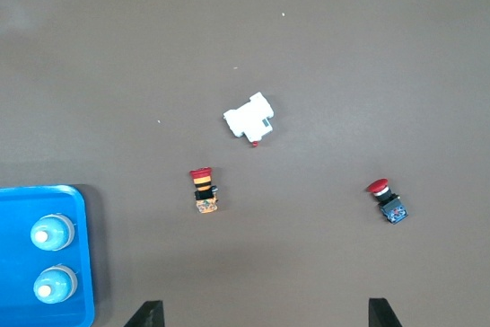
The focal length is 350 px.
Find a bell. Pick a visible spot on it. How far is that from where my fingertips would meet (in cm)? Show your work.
Where the fingertips would meet: pixel (266, 305), depth ≈ 16.4 cm
Bell: pixel (51, 232), depth ≈ 58.2 cm
Forward = object depth − fingertip depth = 58.2 − 16.4 = 41.8 cm
Right of the fingertips ≈ -39.1 cm
Down from the fingertips ≈ 3.0 cm
Total distance = √(forward² + right² + down²) = √(41.8² + (-39.1)² + 3.0²) = 57.3 cm
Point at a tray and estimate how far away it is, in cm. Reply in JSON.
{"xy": [21, 263], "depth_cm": 62.1}
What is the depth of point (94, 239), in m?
0.63
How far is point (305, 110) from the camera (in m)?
0.63
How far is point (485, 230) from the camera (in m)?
0.65
